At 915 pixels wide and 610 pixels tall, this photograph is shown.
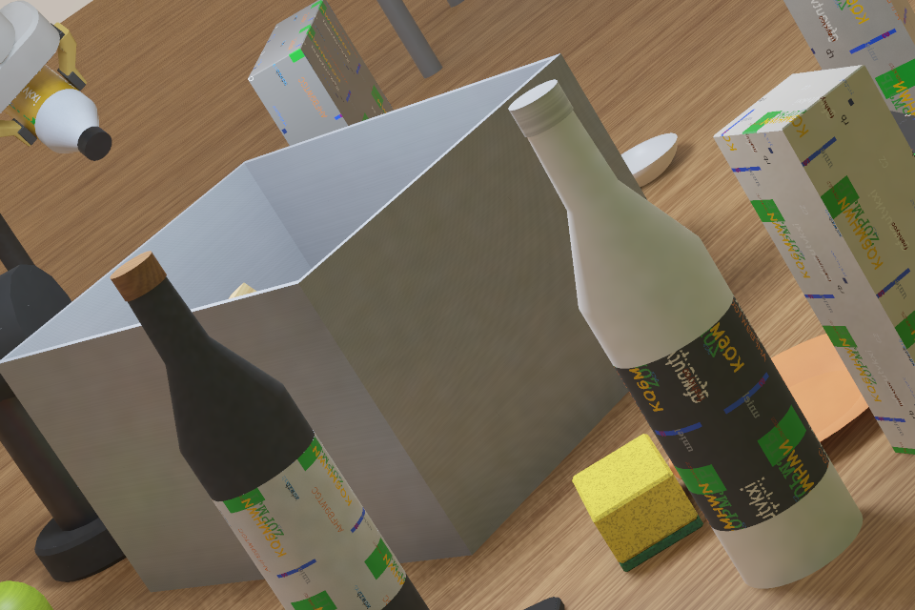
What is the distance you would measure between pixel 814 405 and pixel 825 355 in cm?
5.6

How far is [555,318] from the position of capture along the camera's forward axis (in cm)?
175.3

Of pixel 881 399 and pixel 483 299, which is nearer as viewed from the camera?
pixel 881 399

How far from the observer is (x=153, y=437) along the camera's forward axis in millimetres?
1840

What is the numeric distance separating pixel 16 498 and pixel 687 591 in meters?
1.172

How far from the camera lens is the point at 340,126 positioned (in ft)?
6.873

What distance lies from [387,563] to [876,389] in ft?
1.107

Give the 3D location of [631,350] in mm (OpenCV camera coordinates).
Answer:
(93, 24, 1344)

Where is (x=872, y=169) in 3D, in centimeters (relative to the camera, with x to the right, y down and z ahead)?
(22.4, -7.3, 136.0)

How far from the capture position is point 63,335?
195.9cm

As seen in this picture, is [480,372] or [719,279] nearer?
[719,279]

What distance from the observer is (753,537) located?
137.3 cm

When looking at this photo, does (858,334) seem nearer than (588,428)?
Yes

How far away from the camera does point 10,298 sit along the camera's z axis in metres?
2.049

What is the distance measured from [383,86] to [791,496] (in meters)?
2.021

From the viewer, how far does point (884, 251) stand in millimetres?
1364

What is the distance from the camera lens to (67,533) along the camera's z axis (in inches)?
83.61
